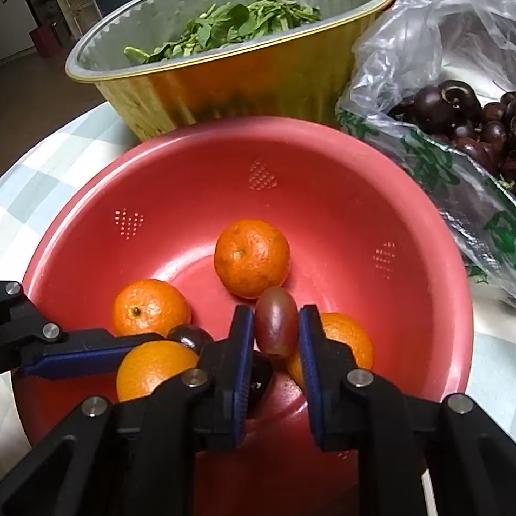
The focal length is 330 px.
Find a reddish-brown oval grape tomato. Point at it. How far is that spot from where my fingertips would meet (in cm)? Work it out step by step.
Where the fingertips would meet: at (277, 323), depth ≈ 12.9 cm
Reddish-brown oval grape tomato: at (274, 306), depth ≈ 12.3 cm
Ahead = object depth - fingertip depth = 12.3 - 12.9 = -0.6 cm
Right of the fingertips ≈ -0.1 cm
Down from the fingertips ≈ -0.8 cm
Distance = √(ahead² + right² + down²) = √((-0.6)² + (-0.1)² + (-0.8)²) = 1.0 cm
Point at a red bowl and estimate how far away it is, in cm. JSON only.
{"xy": [374, 250], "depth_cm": 14.7}
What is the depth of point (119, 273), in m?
0.173
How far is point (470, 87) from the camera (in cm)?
18.5
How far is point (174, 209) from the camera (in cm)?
18.3
